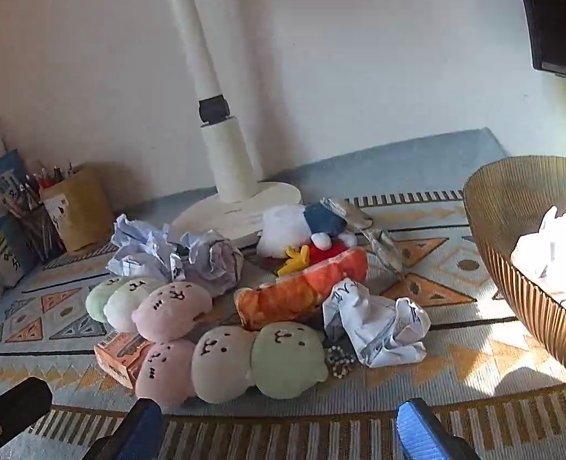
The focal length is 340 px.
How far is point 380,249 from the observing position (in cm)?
22.4

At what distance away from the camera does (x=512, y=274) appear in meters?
0.123

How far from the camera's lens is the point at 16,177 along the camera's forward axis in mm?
463

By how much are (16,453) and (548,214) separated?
17.74 inches

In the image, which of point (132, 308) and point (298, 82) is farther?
point (298, 82)

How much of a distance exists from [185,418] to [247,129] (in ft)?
1.203

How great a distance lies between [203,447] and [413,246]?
0.737 ft

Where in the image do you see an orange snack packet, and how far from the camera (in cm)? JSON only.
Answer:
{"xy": [302, 284], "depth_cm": 19.2}

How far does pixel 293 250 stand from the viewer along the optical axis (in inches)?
10.78

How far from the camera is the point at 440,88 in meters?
0.378

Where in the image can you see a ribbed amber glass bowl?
(520, 212)

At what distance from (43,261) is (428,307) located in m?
0.581

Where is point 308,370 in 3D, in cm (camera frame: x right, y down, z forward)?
(1.3, 7.0, 15.9)

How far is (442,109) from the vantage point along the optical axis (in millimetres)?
390

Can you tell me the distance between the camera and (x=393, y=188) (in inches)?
15.20

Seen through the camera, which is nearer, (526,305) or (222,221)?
(526,305)

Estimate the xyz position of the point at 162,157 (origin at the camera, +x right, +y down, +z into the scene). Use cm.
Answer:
(-17.4, -11.4, 47.2)

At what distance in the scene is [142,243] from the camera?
0.330 m

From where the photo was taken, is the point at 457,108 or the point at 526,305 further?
the point at 457,108
